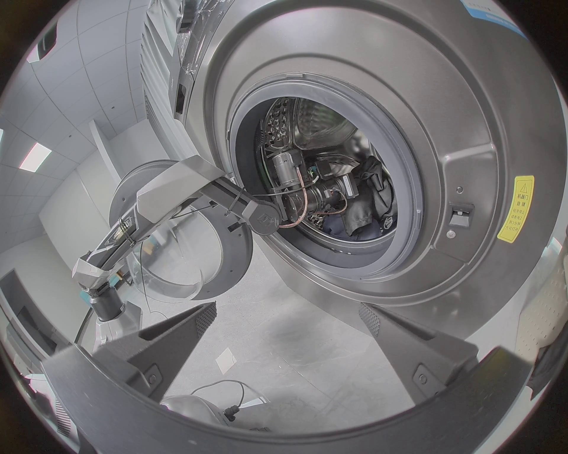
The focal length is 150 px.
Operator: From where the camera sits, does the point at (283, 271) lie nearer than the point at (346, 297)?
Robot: no
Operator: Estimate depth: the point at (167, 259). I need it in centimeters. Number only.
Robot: 38.7
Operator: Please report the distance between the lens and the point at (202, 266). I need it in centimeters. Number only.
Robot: 41.6
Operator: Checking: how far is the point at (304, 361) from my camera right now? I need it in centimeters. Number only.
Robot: 39.6
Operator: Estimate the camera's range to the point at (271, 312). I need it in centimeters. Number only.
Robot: 60.7
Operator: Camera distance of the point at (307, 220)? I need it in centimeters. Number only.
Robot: 40.3
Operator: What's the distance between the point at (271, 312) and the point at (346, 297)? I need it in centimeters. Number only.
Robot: 42.3
